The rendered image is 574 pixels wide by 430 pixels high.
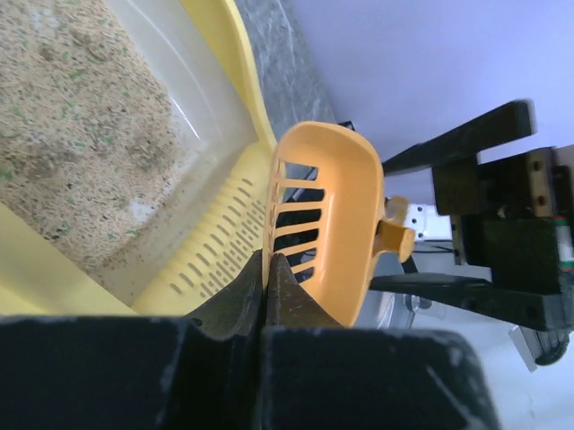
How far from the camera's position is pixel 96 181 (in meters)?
0.32

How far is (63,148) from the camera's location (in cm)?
29.3

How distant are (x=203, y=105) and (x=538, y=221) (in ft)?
1.10

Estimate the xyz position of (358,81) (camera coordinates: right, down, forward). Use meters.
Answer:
(0.140, -0.262, 0.673)

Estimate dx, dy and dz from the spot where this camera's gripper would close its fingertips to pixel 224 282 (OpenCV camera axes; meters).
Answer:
(-0.051, 0.043, 0.176)

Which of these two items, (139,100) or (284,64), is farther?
(284,64)

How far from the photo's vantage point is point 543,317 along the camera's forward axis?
186 mm

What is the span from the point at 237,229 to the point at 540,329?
24.9cm

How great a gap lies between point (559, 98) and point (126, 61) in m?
0.62

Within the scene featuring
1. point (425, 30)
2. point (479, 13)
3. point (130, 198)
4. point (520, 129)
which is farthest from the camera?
point (425, 30)

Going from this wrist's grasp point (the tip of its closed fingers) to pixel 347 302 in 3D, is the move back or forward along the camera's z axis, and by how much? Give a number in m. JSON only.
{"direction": "forward", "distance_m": 0.047}

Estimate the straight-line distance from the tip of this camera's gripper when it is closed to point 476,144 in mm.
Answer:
146

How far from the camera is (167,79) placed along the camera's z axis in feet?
1.25

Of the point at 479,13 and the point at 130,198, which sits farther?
the point at 479,13

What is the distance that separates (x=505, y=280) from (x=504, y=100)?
492 mm

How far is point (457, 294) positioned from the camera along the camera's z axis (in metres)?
0.22

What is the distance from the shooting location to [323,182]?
0.19 metres

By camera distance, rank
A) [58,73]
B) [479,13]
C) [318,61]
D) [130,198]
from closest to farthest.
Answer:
[58,73] < [130,198] < [479,13] < [318,61]

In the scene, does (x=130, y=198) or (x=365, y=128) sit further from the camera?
(x=365, y=128)

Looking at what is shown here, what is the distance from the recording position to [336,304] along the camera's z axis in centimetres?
19.7

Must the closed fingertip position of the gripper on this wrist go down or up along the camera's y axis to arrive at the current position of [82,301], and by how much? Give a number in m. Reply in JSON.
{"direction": "down", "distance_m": 0.032}

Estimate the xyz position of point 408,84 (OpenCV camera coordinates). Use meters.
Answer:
(0.223, -0.241, 0.634)

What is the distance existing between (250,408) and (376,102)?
0.69 meters

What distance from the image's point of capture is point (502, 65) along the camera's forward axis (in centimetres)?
55.1

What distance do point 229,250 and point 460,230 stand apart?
0.20 m

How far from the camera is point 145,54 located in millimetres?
363

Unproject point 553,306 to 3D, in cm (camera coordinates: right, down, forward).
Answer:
(14.4, 4.8, 18.6)
